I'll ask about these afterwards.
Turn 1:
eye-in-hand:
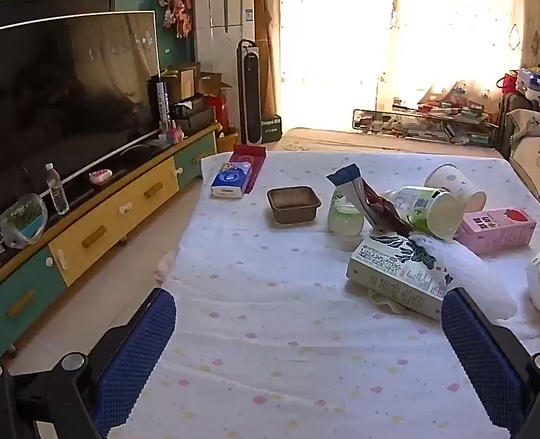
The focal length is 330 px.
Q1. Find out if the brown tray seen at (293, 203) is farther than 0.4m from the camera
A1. Yep.

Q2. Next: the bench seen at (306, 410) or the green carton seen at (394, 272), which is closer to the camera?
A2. The bench.

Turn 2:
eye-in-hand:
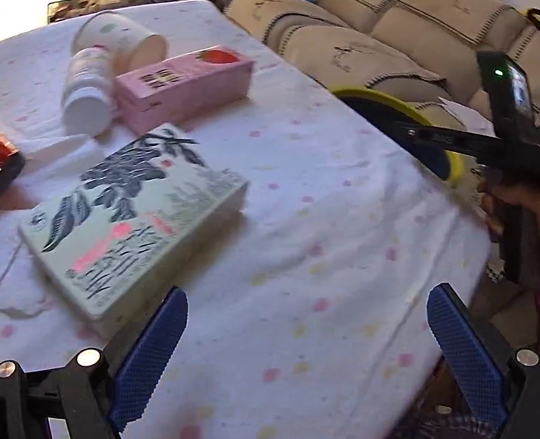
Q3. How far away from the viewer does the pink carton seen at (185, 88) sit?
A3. 0.236m.

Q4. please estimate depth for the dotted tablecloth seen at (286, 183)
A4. 0.238m.

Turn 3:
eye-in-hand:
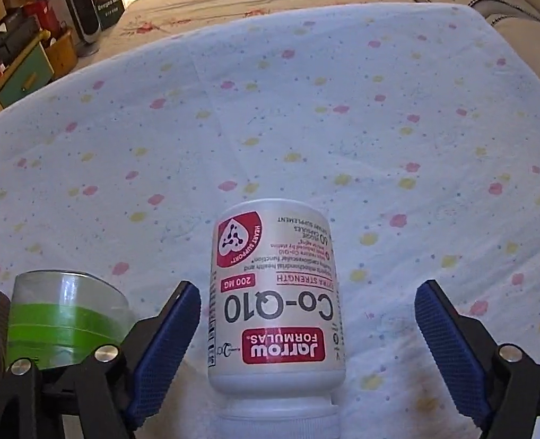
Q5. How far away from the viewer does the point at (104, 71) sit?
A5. 0.208m.

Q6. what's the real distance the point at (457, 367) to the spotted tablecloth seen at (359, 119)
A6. 0.153m.

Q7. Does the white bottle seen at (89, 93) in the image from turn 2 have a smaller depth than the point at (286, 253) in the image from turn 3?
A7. Nope.

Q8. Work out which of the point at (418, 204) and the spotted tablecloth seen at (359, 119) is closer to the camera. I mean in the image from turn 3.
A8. The point at (418, 204).

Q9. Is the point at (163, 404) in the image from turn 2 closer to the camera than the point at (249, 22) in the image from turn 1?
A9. Yep.

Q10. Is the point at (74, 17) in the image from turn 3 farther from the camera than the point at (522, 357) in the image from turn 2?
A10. Yep.

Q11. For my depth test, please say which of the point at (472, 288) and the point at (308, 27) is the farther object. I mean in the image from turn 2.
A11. The point at (308, 27).

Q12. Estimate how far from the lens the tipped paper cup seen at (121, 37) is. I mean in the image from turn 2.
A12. 0.249m.

